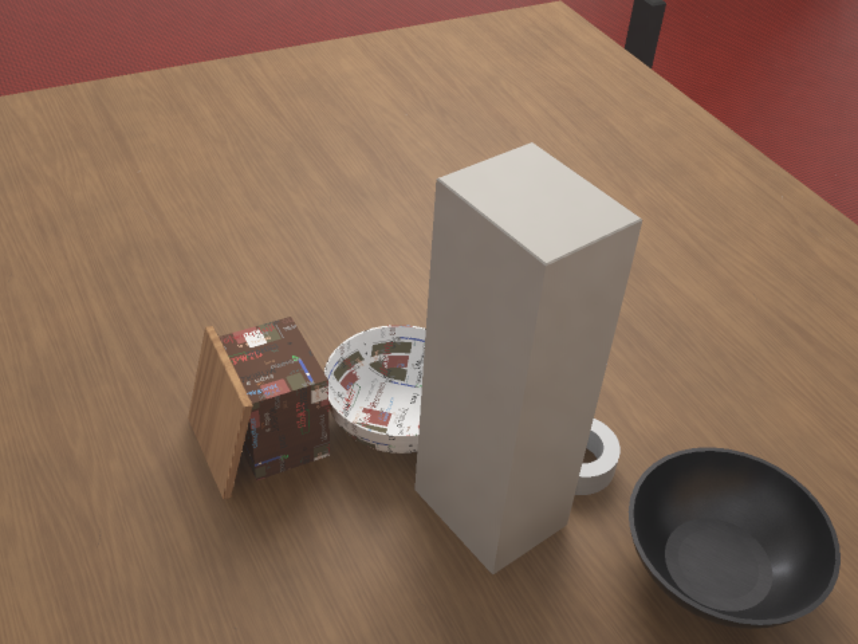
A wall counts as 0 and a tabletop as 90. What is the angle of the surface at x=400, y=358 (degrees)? around 36 deg
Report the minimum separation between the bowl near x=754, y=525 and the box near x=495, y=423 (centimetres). around 3.3 cm
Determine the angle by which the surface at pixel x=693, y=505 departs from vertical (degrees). around 50 deg
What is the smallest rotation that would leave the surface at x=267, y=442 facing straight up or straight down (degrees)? around 90 deg
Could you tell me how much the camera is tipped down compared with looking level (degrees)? around 42 deg
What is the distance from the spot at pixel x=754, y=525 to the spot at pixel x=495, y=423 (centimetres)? around 21.3 cm
